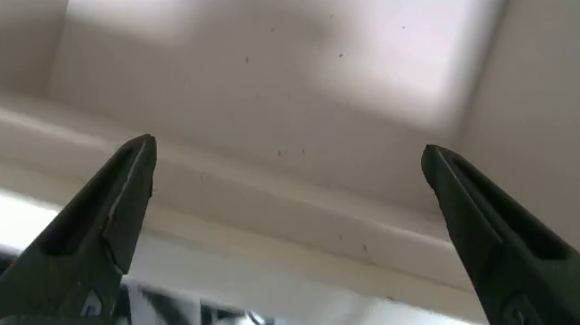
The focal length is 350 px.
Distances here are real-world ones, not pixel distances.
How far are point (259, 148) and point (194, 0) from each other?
0.402ft

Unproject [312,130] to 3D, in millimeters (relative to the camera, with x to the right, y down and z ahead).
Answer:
(17, -25, 281)

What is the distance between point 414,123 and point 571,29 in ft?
0.357

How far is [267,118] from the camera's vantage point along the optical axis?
0.277m

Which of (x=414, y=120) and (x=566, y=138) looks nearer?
(x=566, y=138)

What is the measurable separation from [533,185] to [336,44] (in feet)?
0.525

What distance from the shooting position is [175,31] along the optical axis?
26.3 centimetres

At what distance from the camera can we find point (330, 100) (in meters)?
0.280

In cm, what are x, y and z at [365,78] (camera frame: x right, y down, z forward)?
(5.8, -6.5, 28.0)

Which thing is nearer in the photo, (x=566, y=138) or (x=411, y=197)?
(x=566, y=138)

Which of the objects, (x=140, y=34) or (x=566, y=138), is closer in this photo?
(x=566, y=138)

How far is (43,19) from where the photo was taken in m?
0.230

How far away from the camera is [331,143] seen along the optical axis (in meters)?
0.284

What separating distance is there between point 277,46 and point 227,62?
4.1cm

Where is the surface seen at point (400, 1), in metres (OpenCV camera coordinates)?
(0.083, -0.122, 0.272)

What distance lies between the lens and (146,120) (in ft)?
0.880

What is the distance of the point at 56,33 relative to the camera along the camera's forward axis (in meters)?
0.248

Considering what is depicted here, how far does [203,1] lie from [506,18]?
0.735 feet

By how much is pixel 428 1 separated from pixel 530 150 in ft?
0.439

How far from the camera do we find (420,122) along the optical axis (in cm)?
28.8

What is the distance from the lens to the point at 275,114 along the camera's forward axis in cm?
27.7
